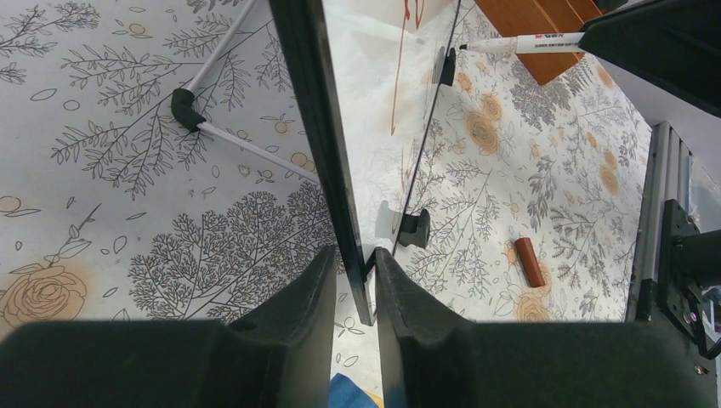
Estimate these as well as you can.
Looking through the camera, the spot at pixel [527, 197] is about 34.7 centimeters away.
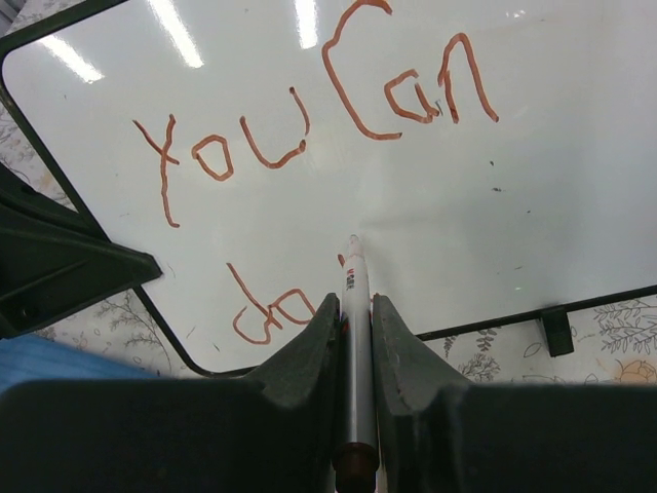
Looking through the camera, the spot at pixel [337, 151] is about 20.8 centimeters away.
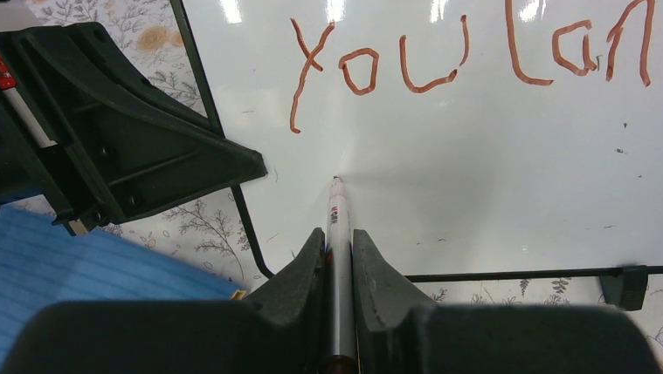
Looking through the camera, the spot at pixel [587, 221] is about 20.5 centimeters away.
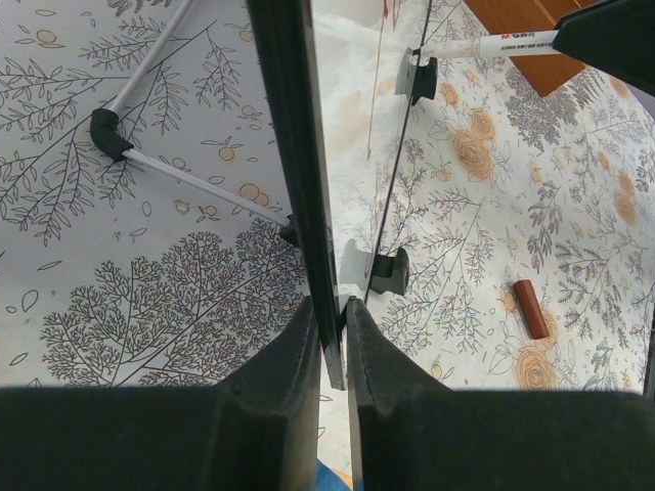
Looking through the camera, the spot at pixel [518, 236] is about 33.6 centimeters away.
